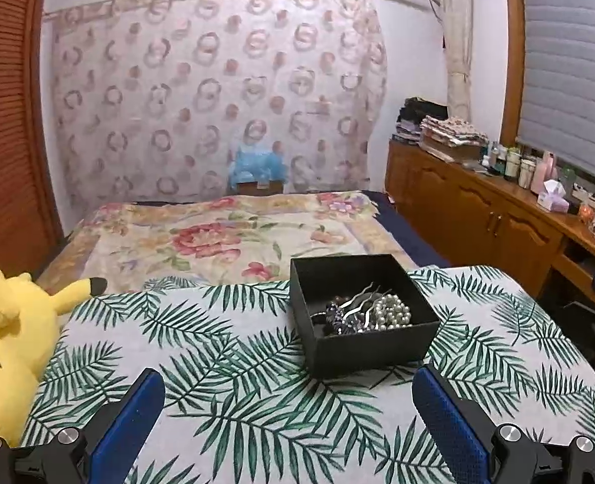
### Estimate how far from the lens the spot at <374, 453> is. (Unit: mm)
Approx. 203 mm.

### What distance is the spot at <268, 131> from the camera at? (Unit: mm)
Approx. 2015 mm.

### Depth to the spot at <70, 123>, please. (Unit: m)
Approx. 1.580 m.

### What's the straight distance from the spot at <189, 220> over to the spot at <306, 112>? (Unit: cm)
Approx. 119.5 cm.

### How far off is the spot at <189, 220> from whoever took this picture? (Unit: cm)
Approx. 126.9 cm.

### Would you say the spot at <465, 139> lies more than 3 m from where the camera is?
No.

